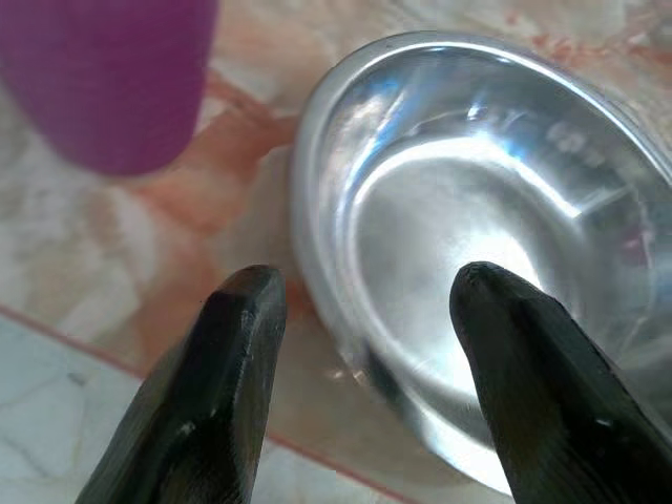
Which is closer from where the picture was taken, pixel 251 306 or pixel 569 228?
pixel 251 306

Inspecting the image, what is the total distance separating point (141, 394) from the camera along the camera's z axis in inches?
2.68

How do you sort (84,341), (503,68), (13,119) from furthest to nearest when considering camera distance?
(503,68), (13,119), (84,341)

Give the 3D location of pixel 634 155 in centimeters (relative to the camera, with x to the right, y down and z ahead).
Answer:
(12.7, -4.3, 18.2)

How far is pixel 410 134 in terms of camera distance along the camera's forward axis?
18.2 centimetres

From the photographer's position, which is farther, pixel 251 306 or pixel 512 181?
pixel 512 181

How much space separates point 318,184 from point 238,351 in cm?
8.1

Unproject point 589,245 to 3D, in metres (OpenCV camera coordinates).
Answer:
(0.116, -0.005, 0.195)

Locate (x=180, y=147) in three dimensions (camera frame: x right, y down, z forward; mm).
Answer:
(-61, -42, 163)

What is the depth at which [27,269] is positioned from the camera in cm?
13.3

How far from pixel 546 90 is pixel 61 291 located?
0.202 metres

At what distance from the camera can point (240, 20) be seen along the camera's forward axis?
8.18 inches

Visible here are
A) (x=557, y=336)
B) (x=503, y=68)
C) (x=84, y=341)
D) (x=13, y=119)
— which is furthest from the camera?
(x=503, y=68)

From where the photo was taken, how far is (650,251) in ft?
0.599

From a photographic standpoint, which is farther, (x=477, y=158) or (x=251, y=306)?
(x=477, y=158)

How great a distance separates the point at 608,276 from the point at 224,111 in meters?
0.185

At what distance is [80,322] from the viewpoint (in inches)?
5.17

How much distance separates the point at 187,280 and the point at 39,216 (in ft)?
0.173

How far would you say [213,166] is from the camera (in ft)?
0.550

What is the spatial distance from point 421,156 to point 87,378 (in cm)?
87.2

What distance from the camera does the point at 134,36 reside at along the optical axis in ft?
0.342

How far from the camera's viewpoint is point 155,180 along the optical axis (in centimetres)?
15.8

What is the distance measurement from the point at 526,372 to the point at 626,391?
0.046ft
